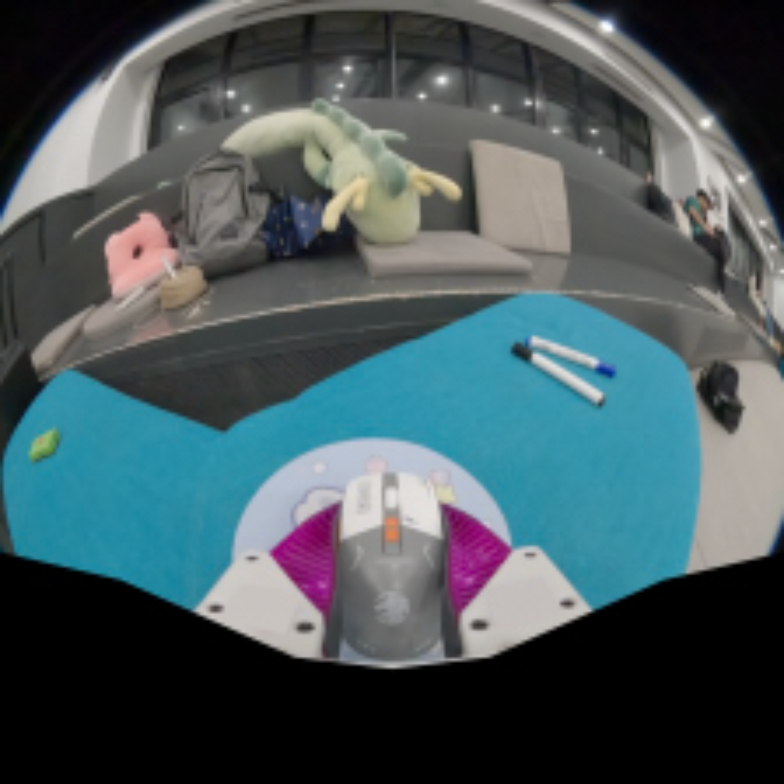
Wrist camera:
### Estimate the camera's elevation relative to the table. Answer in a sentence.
The camera is 207 mm above the table.

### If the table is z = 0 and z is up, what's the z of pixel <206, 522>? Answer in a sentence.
Relative to the table, the height of pixel <206, 522> is 0 mm.

